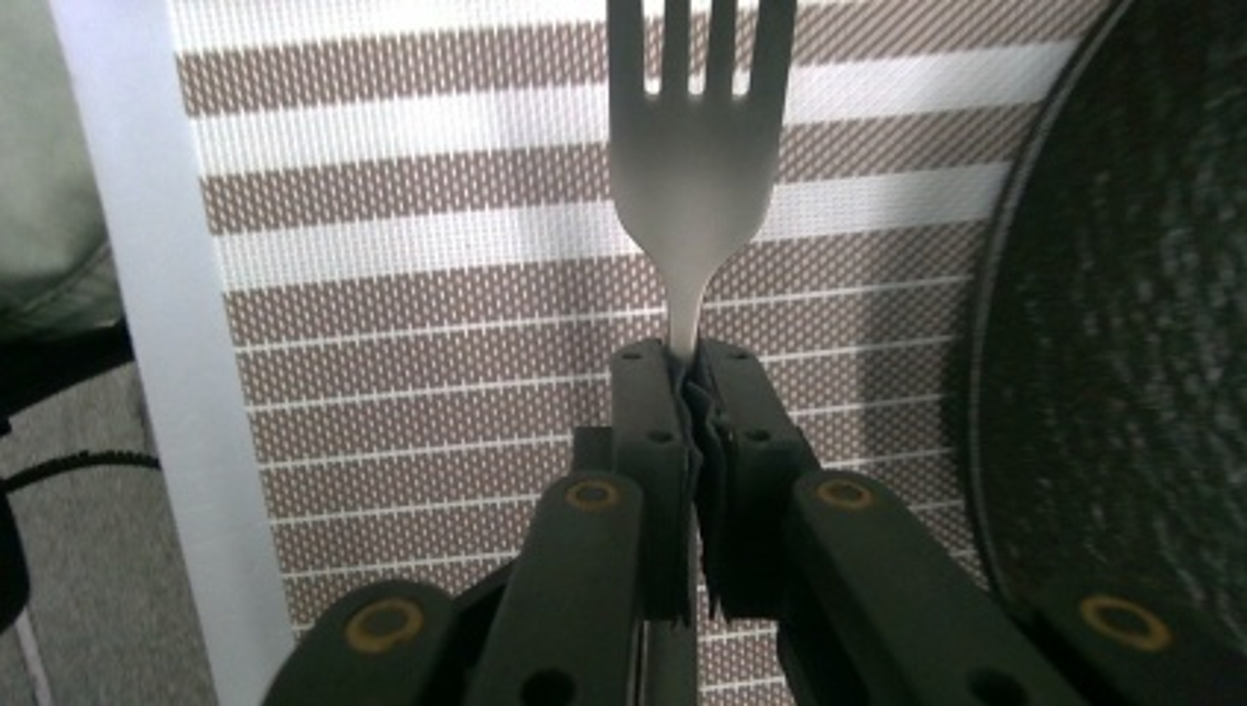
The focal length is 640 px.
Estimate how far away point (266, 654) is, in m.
0.144
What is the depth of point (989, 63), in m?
0.129
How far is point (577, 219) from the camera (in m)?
0.130
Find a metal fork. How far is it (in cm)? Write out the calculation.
Pixel: (695, 142)
Edges: (613, 182), (772, 182)
Size in the image = 772 − 613 = 159 px
True size ≈ 2.4 cm
Depth = focal length × true size ÷ size in the image = 640 × 2.4 ÷ 159 = 9.7 cm
